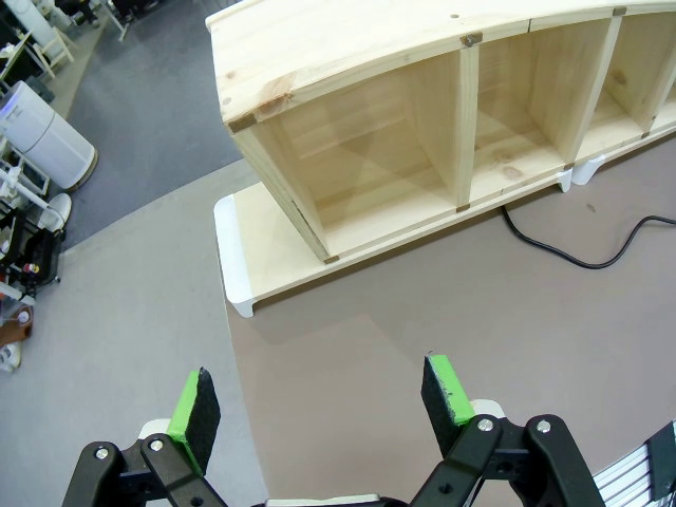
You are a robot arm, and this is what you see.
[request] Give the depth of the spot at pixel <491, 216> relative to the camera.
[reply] 0.54 m
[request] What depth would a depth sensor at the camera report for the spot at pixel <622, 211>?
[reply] 0.49 m
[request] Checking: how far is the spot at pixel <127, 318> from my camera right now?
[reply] 1.72 m
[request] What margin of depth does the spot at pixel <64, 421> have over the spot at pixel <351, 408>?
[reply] 1.07 m
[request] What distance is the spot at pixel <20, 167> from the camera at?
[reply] 2.05 m
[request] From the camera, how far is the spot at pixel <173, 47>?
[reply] 2.72 m
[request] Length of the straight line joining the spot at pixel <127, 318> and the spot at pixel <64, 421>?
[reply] 0.73 m
